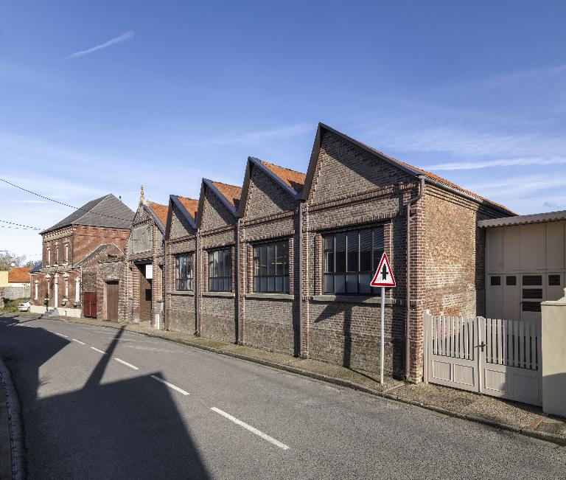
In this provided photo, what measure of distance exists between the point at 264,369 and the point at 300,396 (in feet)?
10.1

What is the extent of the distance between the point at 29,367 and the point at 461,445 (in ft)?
41.6

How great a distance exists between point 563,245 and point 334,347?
7.11m

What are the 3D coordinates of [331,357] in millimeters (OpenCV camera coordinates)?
(1451, 3544, 12094)

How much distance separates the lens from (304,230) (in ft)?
43.2

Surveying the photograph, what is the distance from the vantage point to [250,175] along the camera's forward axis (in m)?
15.8

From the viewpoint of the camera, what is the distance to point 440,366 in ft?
31.7

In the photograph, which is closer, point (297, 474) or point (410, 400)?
point (297, 474)

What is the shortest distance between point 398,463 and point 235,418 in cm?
317

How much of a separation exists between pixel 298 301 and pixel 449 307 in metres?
4.64

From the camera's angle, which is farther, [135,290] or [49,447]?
[135,290]

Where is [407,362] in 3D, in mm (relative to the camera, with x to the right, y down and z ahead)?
(3094, 3031, 9969)

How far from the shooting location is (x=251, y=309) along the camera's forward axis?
15547 mm

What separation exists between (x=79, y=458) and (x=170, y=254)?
16.4 m

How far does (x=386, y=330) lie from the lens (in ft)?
34.7

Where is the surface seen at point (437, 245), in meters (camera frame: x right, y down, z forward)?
(4.09, 0.16, 10.66)

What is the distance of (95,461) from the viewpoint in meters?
5.96

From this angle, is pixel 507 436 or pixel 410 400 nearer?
pixel 507 436

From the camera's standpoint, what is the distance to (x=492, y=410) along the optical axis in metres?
7.89

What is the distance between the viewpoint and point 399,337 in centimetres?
1027

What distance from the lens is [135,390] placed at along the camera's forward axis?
31.9ft

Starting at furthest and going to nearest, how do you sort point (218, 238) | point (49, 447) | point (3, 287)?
point (3, 287) > point (218, 238) > point (49, 447)

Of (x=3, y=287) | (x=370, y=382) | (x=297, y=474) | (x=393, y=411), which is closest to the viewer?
(x=297, y=474)
